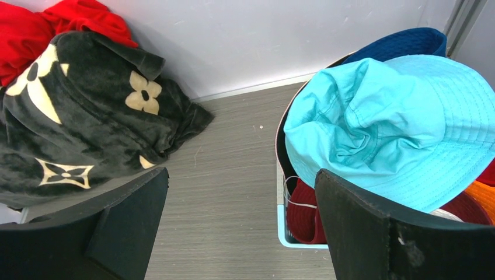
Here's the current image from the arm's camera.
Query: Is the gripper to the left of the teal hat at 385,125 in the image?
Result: yes
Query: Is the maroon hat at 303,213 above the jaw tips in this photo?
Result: No.
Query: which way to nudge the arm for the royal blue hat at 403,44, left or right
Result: Hmm, right.
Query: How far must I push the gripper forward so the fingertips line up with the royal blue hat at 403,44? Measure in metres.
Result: Roughly 0.262 metres ahead of the tips.
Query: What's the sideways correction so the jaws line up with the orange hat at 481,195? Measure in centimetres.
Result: Should be 26.6 centimetres right.
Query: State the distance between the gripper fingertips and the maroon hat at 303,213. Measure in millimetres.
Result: I'd put it at 303 millimetres.
